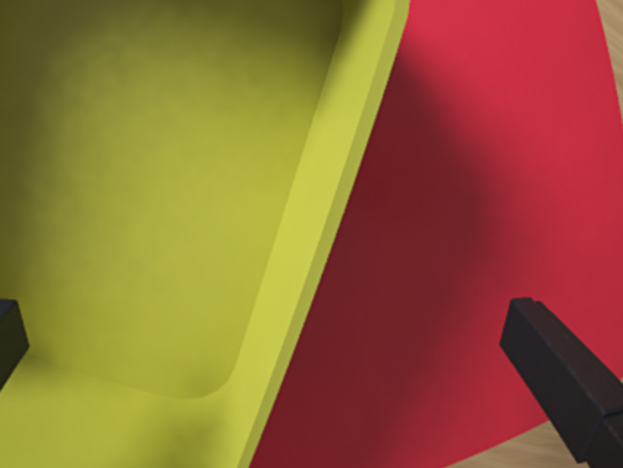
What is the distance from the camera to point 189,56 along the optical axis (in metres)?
0.118

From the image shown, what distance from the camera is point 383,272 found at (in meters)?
0.148

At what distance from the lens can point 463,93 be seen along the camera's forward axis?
0.132 meters

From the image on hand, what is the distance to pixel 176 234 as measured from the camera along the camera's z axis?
0.439ft

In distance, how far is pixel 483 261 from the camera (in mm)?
151

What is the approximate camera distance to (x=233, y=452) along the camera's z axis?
0.361ft

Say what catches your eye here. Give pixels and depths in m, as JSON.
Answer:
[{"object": "bin", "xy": [96, 145], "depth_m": 0.123}]

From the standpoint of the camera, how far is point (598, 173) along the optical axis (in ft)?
0.478

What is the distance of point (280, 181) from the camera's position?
132mm

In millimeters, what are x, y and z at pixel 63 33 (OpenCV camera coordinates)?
(-66, -54, 111)

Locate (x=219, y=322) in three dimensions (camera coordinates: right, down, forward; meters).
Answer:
(-0.028, 0.027, 0.145)
